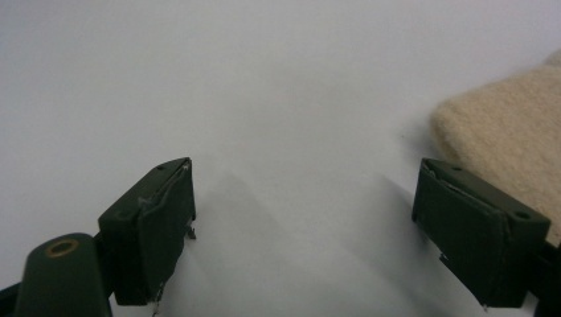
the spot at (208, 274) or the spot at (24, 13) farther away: the spot at (24, 13)
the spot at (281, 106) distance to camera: 12.7 cm
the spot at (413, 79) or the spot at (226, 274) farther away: the spot at (413, 79)
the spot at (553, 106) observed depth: 9.9 cm
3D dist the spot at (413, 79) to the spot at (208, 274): 12.2 cm
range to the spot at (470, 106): 10.4 cm
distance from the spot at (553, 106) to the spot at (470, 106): 2.6 cm
